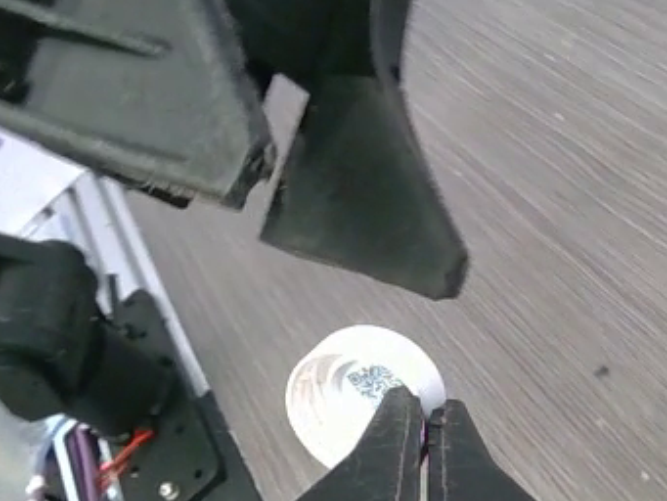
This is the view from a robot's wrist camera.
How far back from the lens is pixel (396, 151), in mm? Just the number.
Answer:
218
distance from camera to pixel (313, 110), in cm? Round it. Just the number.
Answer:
24
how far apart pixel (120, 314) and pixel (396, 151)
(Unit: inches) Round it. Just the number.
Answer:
17
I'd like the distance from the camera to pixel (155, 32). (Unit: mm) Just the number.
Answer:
164
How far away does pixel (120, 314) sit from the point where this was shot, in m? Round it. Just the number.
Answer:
0.60
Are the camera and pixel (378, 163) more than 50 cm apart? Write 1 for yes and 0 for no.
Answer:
0
